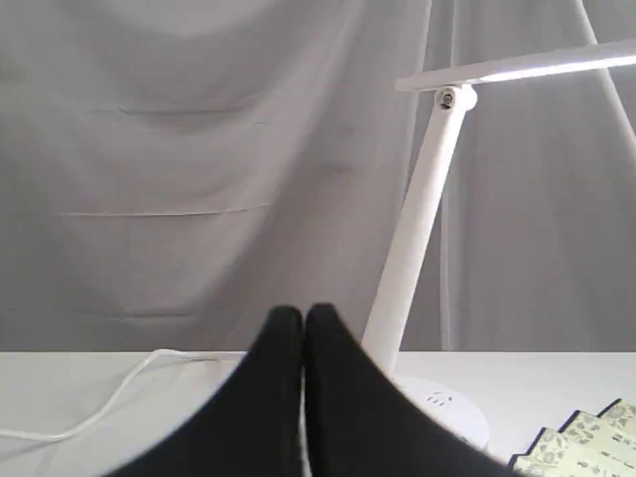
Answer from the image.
From the lens, pixel (96, 83) is about 1.41 metres away.
The distance between the lens and pixel (320, 20) is 1.38 metres.
The scene depth at pixel (609, 48) is 0.37 metres.
